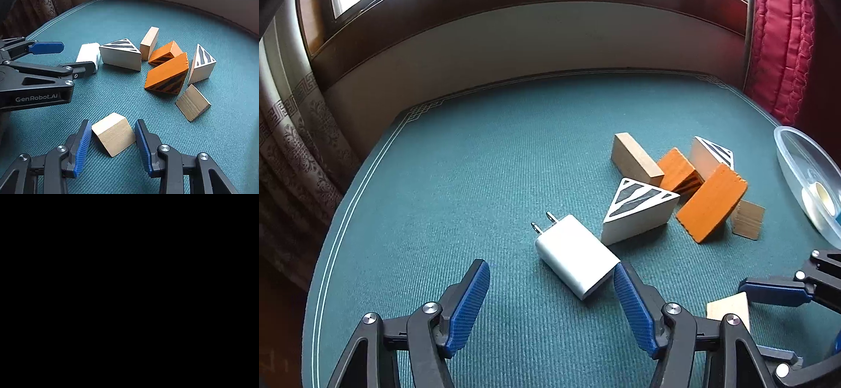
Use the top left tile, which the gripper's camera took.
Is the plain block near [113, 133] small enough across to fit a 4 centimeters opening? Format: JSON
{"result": true}
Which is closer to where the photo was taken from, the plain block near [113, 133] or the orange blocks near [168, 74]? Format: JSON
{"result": "plain block"}
